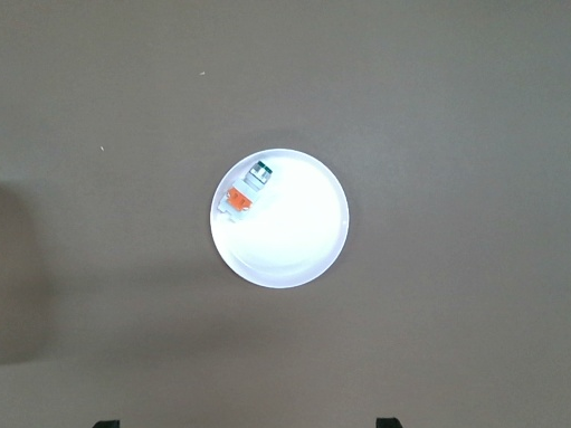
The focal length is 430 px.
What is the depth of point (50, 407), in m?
0.631
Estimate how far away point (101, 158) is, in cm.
58.0
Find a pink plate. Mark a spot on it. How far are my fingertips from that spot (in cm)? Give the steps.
Where the fingertips would meet: at (249, 427), depth ≈ 16.4 cm
Pink plate: at (303, 228), depth ≈ 59.2 cm
Forward = object depth − fingertip depth = 59.2 − 16.4 = 42.8 cm
Right of the fingertips ≈ 4.6 cm
Down from the fingertips ≈ -11.6 cm
Straight-line distance = √(forward² + right² + down²) = √(42.8² + 4.6² + (-11.6)²) = 44.6 cm
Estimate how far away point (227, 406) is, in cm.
63.1
